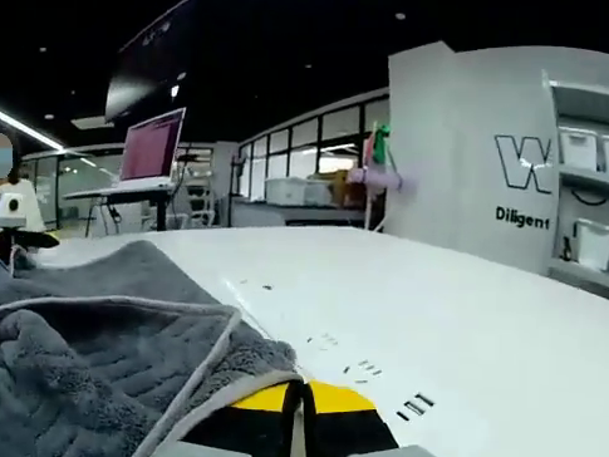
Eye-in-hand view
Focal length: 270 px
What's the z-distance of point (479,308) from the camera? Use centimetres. 26 cm
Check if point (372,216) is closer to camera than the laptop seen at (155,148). No
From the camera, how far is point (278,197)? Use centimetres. 239 cm
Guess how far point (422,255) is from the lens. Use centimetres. 55 cm
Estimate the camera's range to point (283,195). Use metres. 2.34 m
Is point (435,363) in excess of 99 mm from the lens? Yes
